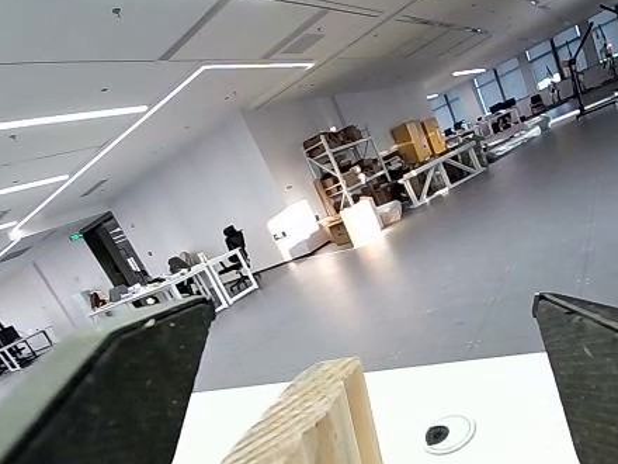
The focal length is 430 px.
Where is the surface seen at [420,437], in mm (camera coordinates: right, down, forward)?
(116, 216, 416)

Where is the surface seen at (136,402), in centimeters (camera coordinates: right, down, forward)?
(-2.9, 2.9, 7.4)

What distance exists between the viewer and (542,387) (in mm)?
397

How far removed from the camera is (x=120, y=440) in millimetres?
69

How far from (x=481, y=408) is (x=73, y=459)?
43.8 cm

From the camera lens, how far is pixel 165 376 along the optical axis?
82mm

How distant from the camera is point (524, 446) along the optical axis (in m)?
0.337

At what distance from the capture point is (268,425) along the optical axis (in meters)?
0.098

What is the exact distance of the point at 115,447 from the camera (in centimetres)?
6.8

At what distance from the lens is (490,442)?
0.363 metres

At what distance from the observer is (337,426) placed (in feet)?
0.320

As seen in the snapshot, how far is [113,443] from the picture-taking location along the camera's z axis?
0.222ft

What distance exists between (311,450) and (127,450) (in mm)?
34

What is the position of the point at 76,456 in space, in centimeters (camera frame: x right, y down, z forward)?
(-3.2, 3.2, 6.1)
